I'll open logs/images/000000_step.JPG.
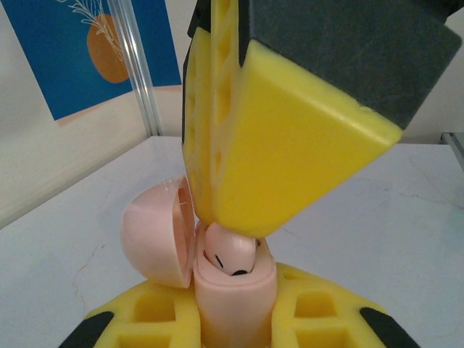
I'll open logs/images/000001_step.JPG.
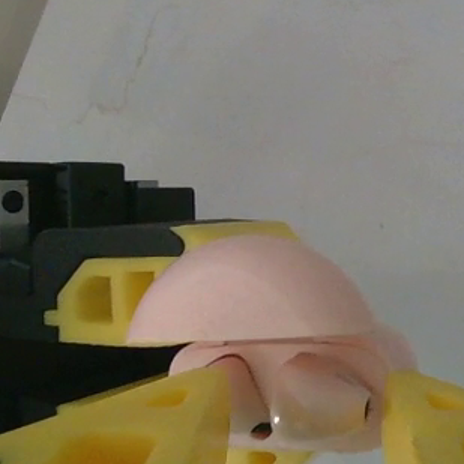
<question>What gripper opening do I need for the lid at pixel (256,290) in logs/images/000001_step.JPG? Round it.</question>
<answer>2 cm</answer>
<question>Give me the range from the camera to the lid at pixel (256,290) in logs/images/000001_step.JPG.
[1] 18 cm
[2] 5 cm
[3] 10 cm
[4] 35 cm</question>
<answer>[3] 10 cm</answer>
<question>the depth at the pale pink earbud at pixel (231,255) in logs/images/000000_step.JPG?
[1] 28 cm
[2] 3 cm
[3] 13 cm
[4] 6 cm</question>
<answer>[4] 6 cm</answer>
